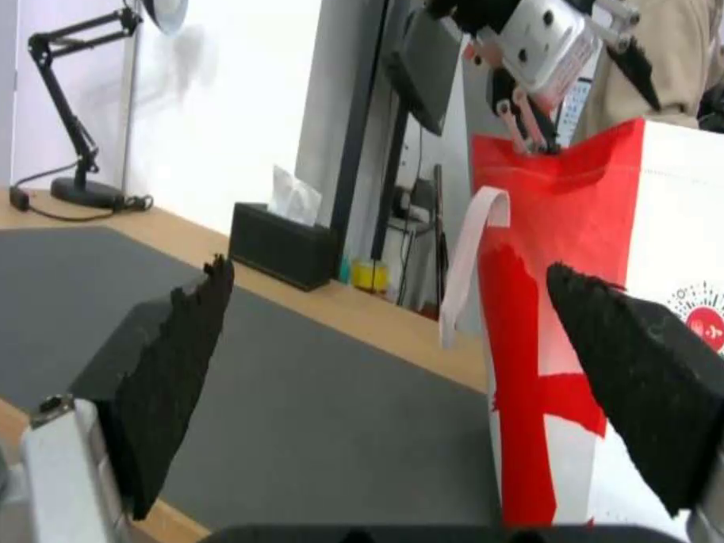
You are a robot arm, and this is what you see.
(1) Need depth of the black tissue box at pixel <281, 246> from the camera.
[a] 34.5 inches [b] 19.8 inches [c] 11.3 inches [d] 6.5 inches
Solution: [a] 34.5 inches
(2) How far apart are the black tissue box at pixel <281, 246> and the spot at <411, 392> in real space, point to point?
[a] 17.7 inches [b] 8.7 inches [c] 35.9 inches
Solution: [a] 17.7 inches
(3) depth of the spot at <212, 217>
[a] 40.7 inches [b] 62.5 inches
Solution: [a] 40.7 inches
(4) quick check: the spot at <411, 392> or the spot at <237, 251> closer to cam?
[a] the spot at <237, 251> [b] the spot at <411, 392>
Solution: [b] the spot at <411, 392>
